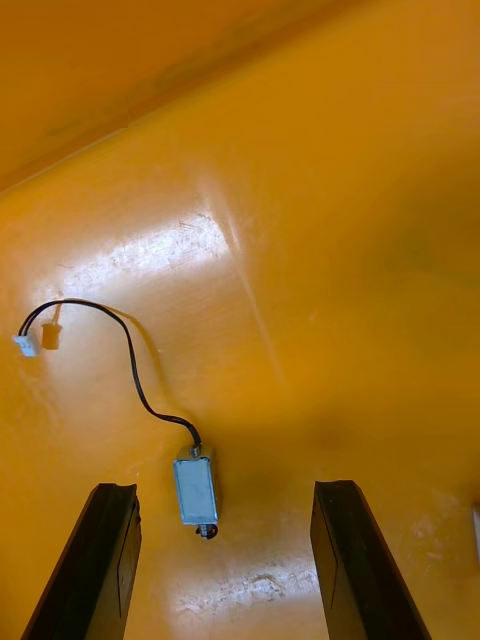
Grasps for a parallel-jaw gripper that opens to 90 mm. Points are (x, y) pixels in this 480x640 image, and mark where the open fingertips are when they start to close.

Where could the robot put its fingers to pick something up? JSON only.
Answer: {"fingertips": [[150, 490], [254, 491]]}

